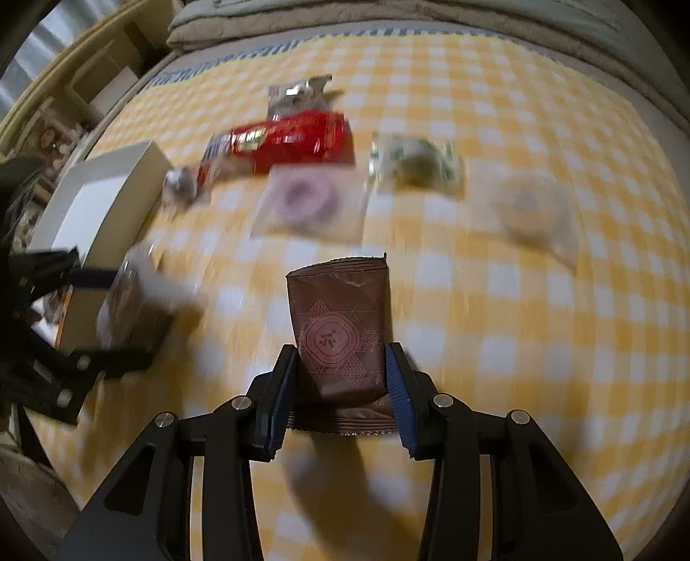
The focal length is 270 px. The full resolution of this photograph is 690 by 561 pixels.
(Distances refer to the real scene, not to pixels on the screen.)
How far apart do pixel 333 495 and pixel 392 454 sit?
0.038 metres

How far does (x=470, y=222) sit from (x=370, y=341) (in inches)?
3.42

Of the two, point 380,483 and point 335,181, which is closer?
point 380,483

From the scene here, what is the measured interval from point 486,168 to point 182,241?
0.228m

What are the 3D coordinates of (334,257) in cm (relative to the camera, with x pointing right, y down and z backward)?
(-0.2, -1.4, -14.6)

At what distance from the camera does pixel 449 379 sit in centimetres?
10.9

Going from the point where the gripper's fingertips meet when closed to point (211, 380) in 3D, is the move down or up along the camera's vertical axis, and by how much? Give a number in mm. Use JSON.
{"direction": "down", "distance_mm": 22}

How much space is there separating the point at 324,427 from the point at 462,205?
0.138 m

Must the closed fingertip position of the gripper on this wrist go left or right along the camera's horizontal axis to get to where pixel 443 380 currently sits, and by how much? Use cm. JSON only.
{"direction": "right", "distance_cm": 4.8}

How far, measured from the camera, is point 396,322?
12.5 cm

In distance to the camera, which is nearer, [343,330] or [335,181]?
[343,330]

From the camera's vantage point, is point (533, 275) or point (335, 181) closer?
point (533, 275)

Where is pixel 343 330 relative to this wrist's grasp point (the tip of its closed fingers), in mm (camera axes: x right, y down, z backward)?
(1, -16, 16)

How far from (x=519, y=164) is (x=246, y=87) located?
12.67 inches

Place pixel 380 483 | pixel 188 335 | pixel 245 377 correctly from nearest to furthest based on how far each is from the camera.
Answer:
pixel 380 483
pixel 245 377
pixel 188 335

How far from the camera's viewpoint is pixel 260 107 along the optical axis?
0.745 ft

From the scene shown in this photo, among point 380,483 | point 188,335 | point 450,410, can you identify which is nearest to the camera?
point 450,410

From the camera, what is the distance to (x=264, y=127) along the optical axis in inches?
6.71

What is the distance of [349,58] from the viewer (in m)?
0.224

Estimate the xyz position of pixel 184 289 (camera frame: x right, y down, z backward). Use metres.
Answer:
(-0.109, 0.005, -0.166)

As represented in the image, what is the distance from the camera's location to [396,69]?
0.656 ft

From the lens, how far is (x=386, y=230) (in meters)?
0.144

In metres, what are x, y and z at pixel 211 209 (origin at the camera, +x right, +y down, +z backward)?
(-0.099, -0.058, -0.187)

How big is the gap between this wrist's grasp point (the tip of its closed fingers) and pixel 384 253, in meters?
0.058

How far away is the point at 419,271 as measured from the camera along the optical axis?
13.1 cm

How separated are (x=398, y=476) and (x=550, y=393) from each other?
85mm

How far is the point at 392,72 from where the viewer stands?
199 millimetres
